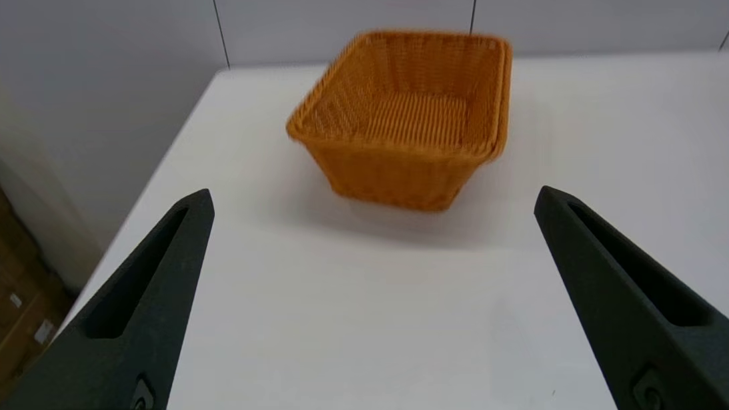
Where in the image do you see an orange basket, and how far from the camera (in m)?
(407, 117), 0.571 meters
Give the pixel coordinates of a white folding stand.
white folding stand not visible
